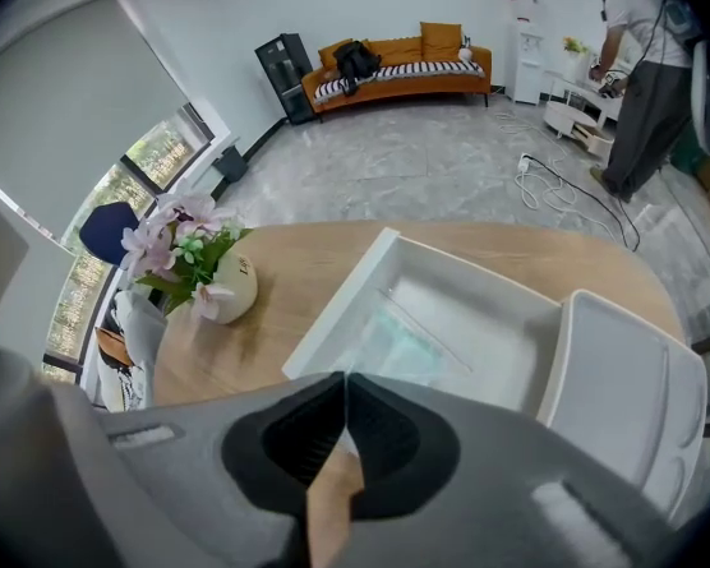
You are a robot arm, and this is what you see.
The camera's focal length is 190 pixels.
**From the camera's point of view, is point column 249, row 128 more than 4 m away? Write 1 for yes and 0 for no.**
0

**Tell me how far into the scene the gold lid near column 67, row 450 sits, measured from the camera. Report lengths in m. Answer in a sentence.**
There isn't a gold lid in this view.

